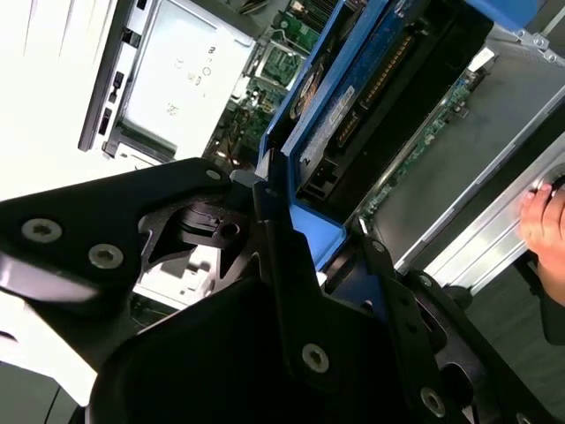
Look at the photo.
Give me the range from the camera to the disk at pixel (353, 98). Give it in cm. Approx. 12.4 cm
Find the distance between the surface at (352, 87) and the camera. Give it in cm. Approx. 12.7 cm
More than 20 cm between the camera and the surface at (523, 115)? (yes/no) Yes
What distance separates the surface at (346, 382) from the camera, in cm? Approx. 6.9 cm
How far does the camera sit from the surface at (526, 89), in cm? Approx. 33.3 cm
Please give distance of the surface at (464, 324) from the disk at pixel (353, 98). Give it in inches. Approx. 3.3 in
